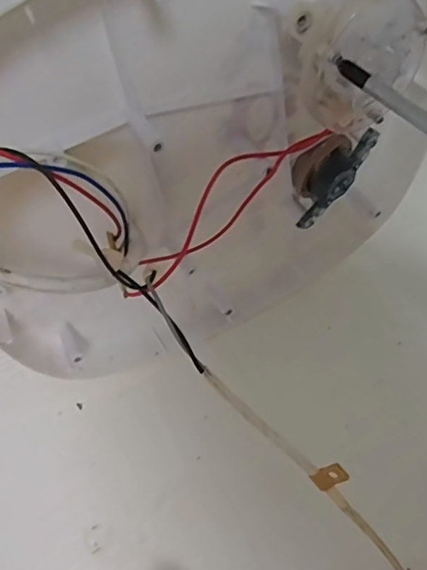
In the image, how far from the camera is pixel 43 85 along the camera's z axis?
190 millimetres

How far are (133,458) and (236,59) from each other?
194mm

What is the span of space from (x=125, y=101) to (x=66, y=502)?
190 mm

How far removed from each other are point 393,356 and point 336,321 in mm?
36

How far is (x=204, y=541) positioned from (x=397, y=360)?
5.53 inches

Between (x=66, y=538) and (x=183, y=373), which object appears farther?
(x=183, y=373)

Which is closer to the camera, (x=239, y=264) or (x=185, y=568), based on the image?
(x=185, y=568)

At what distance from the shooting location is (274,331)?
0.982 ft

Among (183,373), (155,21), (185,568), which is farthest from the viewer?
(183,373)

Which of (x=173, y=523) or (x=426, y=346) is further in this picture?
(x=426, y=346)

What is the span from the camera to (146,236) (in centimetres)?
26.2

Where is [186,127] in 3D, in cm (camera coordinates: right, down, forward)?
(-1.1, -6.5, 22.7)

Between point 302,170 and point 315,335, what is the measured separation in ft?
0.300

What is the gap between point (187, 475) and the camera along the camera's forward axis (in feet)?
0.871

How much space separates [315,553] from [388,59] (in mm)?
219

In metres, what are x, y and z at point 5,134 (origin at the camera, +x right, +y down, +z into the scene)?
(-0.074, -0.053, 0.194)

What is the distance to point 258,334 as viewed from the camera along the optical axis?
0.298m

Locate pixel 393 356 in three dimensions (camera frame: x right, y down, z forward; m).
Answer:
(0.100, 0.040, 0.294)

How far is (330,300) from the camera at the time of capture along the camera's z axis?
12.06 inches

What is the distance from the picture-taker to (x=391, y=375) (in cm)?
28.8

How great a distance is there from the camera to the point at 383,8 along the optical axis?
0.651 ft

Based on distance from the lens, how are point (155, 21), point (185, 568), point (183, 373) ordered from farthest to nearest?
point (183, 373) → point (185, 568) → point (155, 21)

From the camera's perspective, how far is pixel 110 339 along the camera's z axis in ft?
0.947
